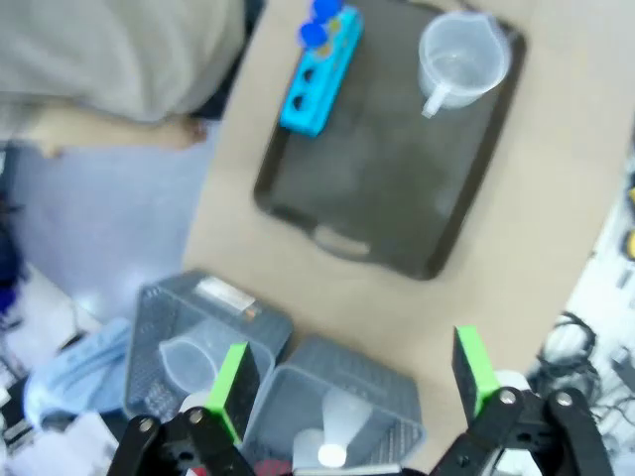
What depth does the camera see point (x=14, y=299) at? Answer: 2059 millimetres
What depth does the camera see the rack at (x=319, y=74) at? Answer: 421 millimetres
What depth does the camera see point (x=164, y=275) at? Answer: 1693 millimetres
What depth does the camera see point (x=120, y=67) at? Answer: 410 millimetres
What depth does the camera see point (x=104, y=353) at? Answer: 1297 millimetres
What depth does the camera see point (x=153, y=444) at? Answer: 84 millimetres
